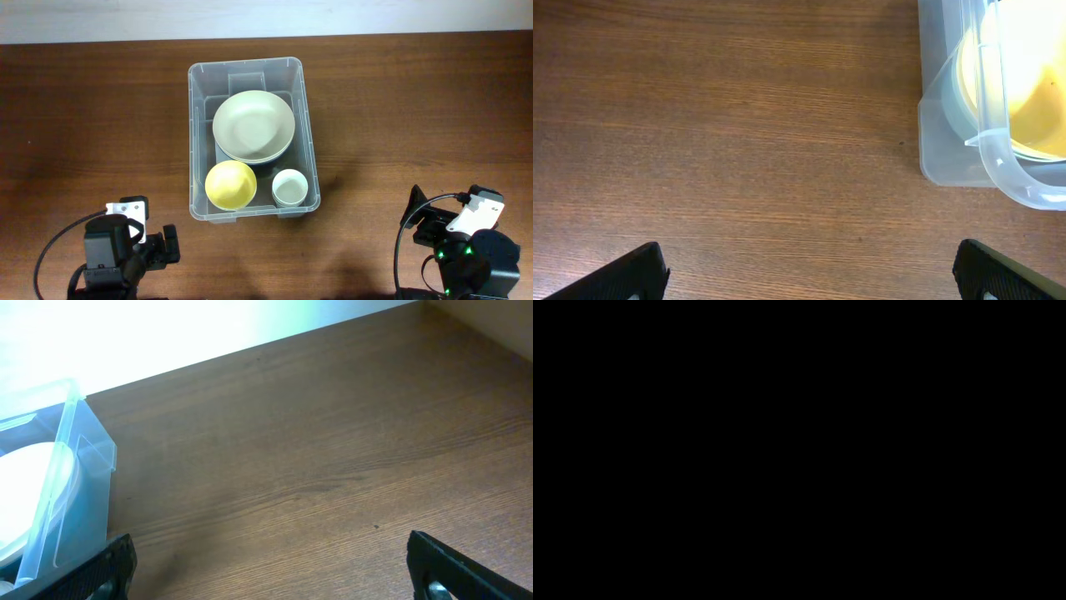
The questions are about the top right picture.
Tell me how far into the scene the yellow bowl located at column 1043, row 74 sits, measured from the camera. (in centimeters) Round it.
24 cm
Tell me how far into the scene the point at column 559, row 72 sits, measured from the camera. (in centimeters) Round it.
29 cm
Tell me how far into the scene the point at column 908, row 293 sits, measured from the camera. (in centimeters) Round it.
24 cm
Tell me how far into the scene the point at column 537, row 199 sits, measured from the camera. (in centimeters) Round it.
27 cm
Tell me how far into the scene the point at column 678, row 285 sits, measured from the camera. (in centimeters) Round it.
25 cm
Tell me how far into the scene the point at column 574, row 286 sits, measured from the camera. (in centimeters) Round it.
7 cm
